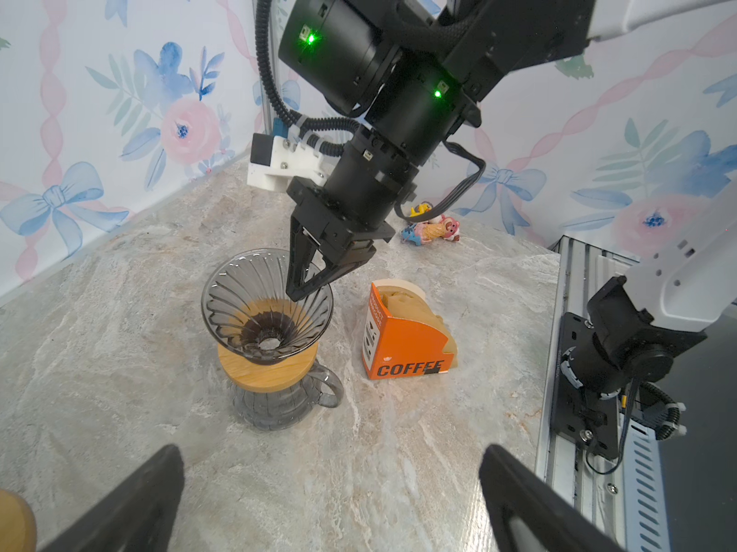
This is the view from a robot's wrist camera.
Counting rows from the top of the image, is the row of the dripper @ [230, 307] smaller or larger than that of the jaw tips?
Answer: Smaller
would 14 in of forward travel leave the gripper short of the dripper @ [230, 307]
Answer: No
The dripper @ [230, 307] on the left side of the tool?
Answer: Yes
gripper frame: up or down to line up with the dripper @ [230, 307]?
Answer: Down
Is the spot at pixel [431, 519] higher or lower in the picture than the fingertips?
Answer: Lower
